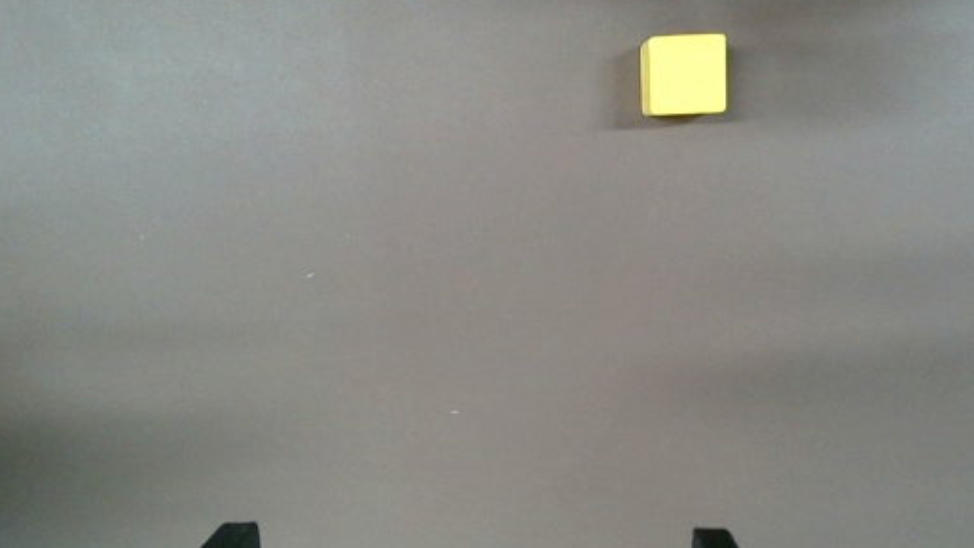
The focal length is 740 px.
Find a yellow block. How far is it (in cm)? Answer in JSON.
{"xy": [685, 67], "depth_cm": 46.8}
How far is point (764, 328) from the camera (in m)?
0.555
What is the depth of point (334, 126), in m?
0.535
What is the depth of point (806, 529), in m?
0.587
